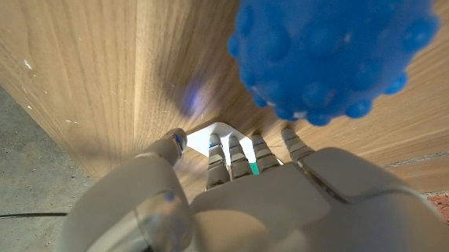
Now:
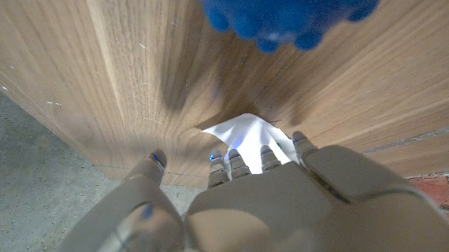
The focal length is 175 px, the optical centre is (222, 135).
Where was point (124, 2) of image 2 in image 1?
[166, 56]
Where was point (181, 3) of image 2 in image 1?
[213, 60]
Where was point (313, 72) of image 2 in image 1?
hidden
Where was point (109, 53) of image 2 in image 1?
[140, 88]
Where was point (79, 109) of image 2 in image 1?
[95, 127]
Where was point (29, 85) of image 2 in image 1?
[55, 106]
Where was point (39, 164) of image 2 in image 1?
[27, 172]
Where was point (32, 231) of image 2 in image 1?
[13, 244]
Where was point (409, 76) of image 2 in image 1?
[386, 119]
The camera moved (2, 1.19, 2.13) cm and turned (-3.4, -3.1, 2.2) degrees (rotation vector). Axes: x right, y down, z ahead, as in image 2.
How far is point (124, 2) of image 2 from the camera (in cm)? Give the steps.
Same point in image 1: (166, 56)
Lens distortion: small, but non-square pixels can throw off triangulation
Depth by eye ≈ 9.4 cm
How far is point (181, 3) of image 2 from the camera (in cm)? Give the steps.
Same point in image 1: (213, 60)
Lens distortion: small, but non-square pixels can throw off triangulation
Depth by eye ≈ 9.4 cm
